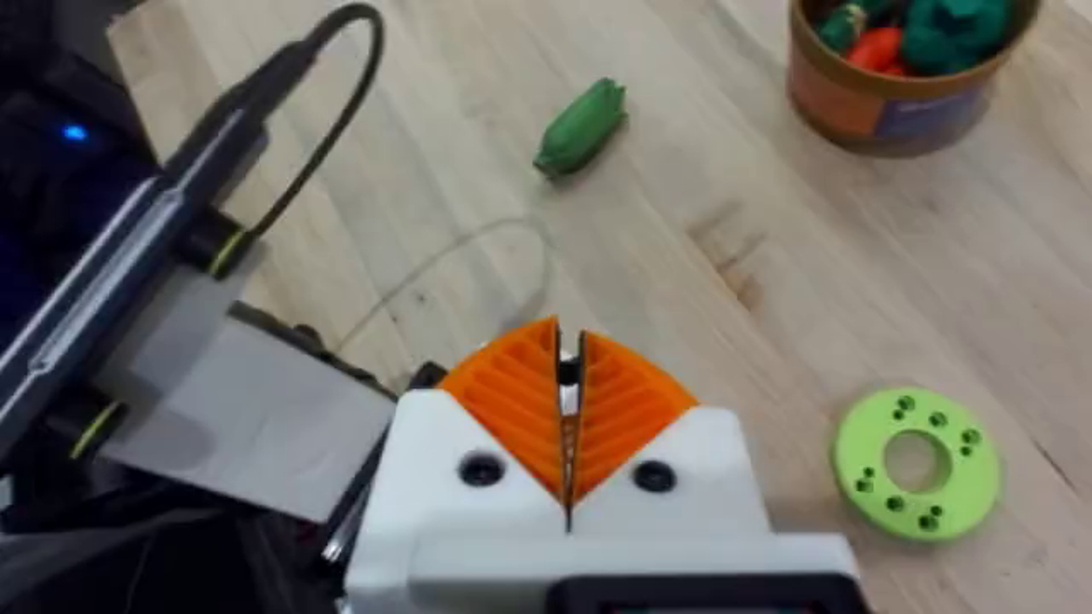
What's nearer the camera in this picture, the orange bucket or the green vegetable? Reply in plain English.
The nearer to the camera, of the orange bucket and the green vegetable, is the orange bucket.

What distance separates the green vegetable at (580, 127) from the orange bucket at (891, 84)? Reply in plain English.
Taking depth into account, the green vegetable and the orange bucket are 8.2 inches apart.

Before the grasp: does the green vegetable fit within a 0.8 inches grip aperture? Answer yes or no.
No.

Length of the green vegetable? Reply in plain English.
Tip to tip, the green vegetable measures about 3.6 inches.

